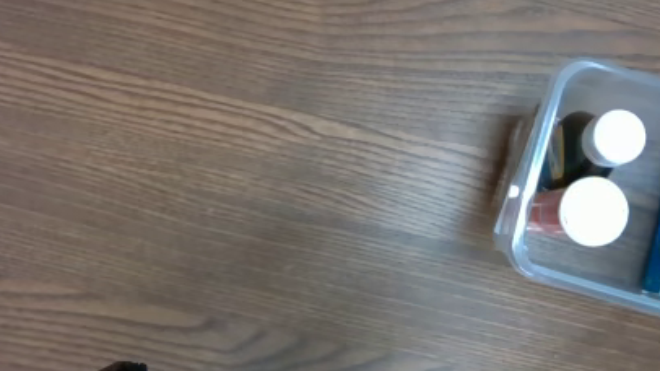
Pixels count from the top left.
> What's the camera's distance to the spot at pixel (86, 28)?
Around 0.419m
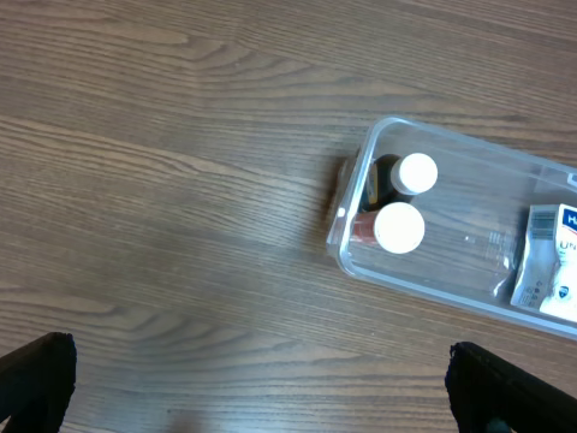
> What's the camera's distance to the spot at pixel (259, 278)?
Around 0.395m
